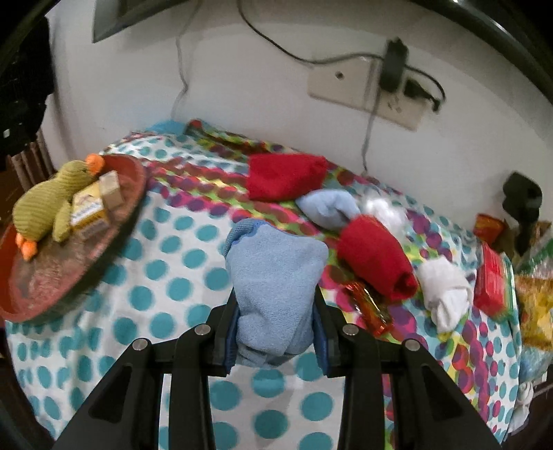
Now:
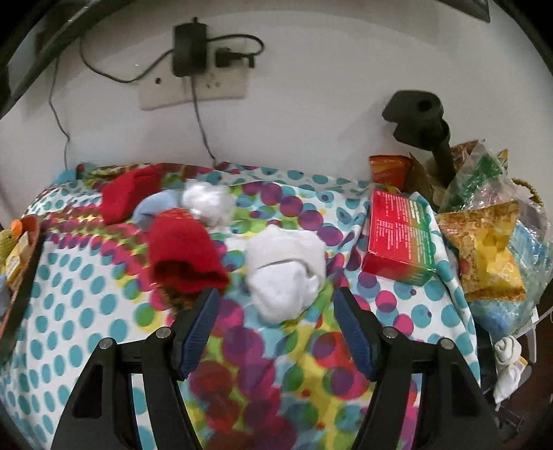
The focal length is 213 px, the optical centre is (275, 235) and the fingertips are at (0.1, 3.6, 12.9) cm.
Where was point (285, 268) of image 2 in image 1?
[460, 293]
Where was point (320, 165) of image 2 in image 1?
[444, 208]
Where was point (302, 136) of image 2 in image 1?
[443, 180]
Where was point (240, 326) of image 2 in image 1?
[414, 332]
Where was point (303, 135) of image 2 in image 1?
[444, 180]
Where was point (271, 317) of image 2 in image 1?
[446, 328]
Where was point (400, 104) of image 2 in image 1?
[515, 184]
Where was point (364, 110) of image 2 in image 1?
[488, 176]
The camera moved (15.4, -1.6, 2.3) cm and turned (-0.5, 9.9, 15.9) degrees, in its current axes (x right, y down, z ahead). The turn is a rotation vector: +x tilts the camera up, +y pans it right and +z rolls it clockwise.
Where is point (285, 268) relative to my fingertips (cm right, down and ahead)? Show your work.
Same point in image 1: (460, 293)
Lens distortion: too large to triangulate
Estimated depth ~ 14.8 cm
Right of the camera = (x - centre x) * depth / focal length = (285 - 275) * 14.8 / 213 = 0.7 cm
Down from the camera = (y - centre y) * depth / focal length = (268 - 235) * 14.8 / 213 = 2.3 cm
From the fingertips = (right, down, depth) - fingertips = (0.7, 2.3, 14.8) - (0.1, 3.6, 12.9) = (0.6, -1.3, 1.9) cm
Between the fingers? no
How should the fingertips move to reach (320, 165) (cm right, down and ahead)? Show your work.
Same point in image 1: (444, 208)
Lens distortion: too large to triangulate
Estimated depth ~ 30.8 cm
Right of the camera ~ 6.8 cm
Down from the camera ~ -10.6 cm
From the fingertips = (right, down, depth) - fingertips = (6.8, -10.6, 30.8) - (0.1, 3.6, 12.9) = (6.7, -14.2, 17.9) cm
Between the fingers? no
